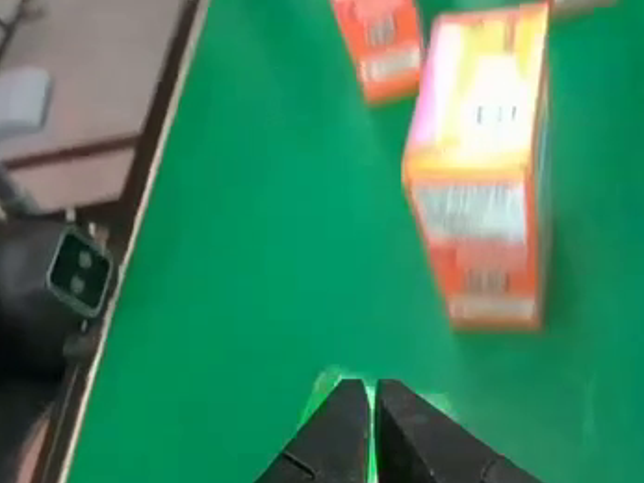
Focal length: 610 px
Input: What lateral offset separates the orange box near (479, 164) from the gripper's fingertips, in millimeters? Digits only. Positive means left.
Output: -40
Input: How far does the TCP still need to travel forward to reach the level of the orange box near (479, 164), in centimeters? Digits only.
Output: 10.0
